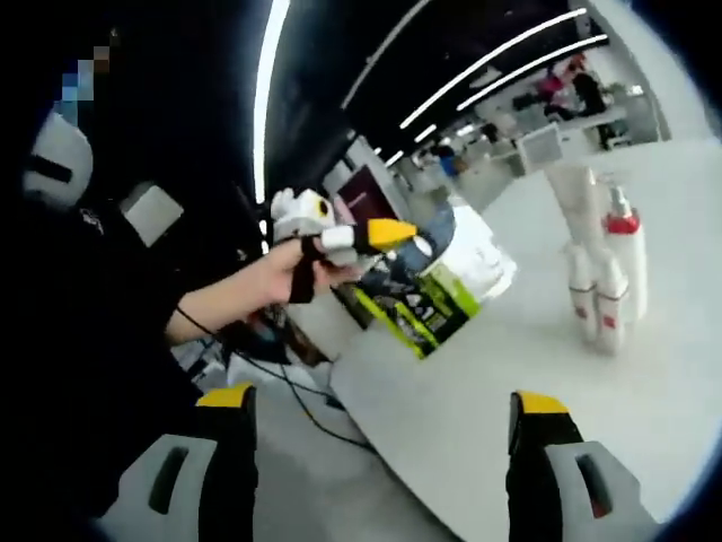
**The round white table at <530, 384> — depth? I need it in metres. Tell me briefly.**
Close to 0.208 meters.

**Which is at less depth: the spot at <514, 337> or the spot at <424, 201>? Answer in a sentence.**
The spot at <514, 337> is nearer.

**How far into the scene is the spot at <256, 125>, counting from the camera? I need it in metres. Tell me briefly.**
Depth: 1.883 meters.

